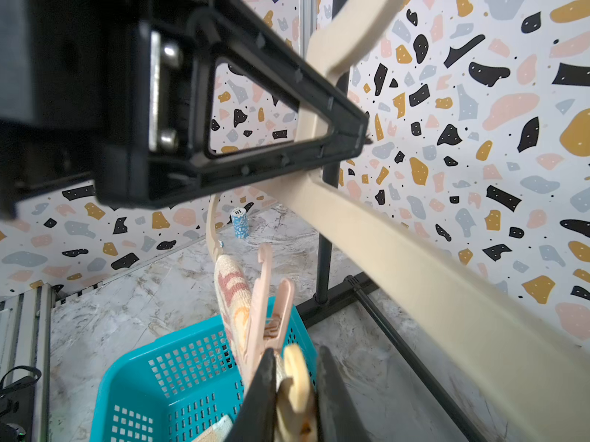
Query: How much further away from here is the spot at pixel [258, 166] than the spot at pixel [150, 89]? (Unit: cm) Just the number.
Result: 2.5
Query: How much further away from here is the spot at pixel [214, 312] than the pale orange clothespin near [294, 386]? (Unit: cm) Just the number.
Result: 42.9
Query: How much further away from here is the spot at pixel [165, 321] than the spot at pixel [313, 193]? (Unit: cm) Just the number.
Result: 38.2
Query: How much further away from here is the spot at pixel [422, 76] than the spot at pixel [553, 135]? (Unit: cm) Just the number.
Result: 11.3
Query: Find the distance between the pale orange clothespin near [294, 386] and the spot at pixel [313, 193]. (Unit: cm) Just the number.
Result: 6.7
